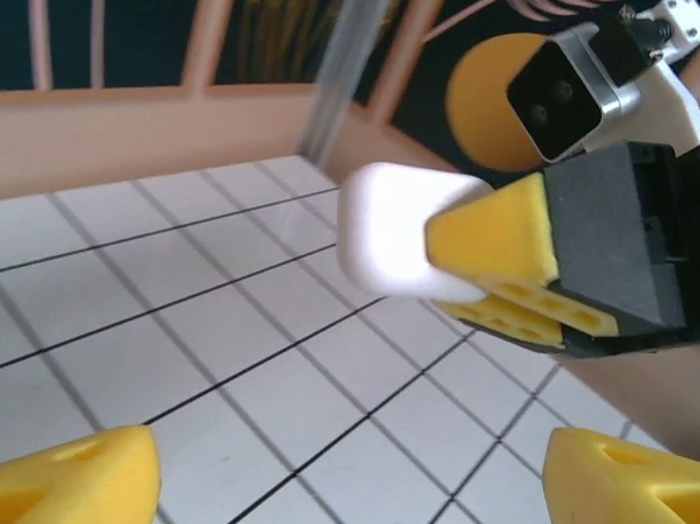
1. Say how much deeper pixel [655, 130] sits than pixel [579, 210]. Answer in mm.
about 47 mm
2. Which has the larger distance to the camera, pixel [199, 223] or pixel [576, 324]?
pixel [199, 223]
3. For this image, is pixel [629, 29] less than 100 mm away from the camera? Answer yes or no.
no
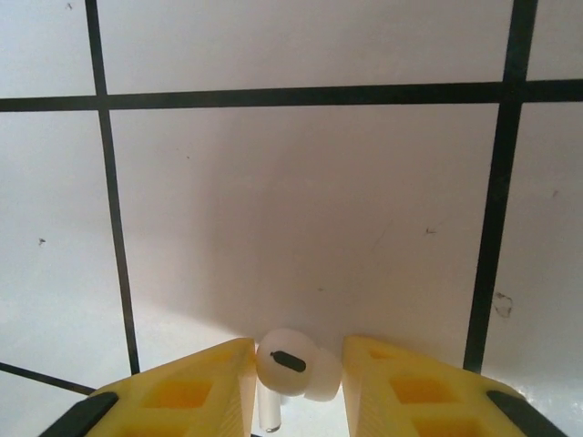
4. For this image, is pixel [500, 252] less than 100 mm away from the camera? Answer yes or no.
yes
